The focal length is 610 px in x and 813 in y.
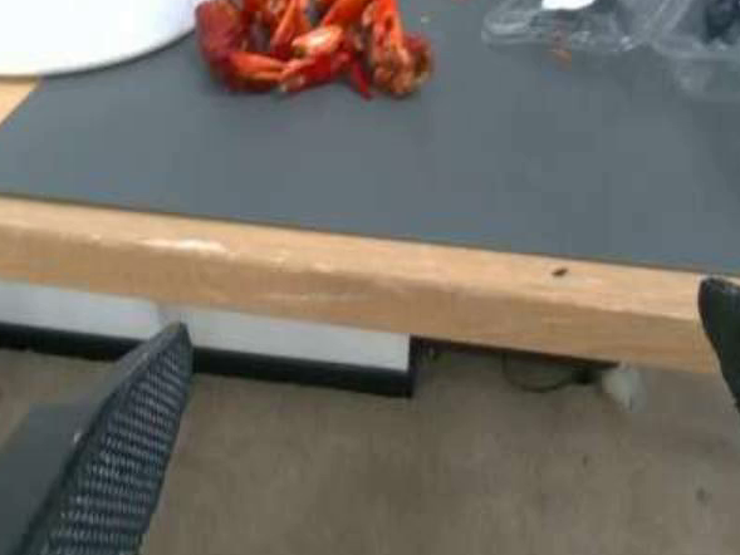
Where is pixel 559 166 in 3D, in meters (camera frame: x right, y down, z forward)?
(0.092, -0.040, 0.292)

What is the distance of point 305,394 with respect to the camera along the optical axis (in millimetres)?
1228

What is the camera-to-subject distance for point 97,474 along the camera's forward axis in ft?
0.288

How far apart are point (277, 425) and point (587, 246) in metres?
0.987

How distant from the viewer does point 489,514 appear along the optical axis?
1.060 meters

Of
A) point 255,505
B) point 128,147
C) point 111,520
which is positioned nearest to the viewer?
point 111,520

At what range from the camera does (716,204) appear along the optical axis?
27.6cm

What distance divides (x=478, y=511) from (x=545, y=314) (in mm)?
888

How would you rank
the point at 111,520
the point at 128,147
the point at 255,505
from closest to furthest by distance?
1. the point at 111,520
2. the point at 128,147
3. the point at 255,505

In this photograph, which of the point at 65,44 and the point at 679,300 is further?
the point at 65,44

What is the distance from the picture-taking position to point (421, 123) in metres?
0.311

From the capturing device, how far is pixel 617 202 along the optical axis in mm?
273

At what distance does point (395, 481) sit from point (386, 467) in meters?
0.029

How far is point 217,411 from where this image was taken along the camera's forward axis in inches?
47.05

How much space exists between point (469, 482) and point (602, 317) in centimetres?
91.3

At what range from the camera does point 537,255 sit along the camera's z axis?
9.77 inches

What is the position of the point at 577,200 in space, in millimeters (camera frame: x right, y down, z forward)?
(95, -26, 274)

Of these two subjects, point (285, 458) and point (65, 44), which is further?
point (285, 458)

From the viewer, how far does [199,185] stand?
267 millimetres

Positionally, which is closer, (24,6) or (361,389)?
(24,6)

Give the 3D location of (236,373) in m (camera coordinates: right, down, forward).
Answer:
(-0.267, 0.145, 1.242)

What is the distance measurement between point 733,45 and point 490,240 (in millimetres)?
250

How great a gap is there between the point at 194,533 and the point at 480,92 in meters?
0.872
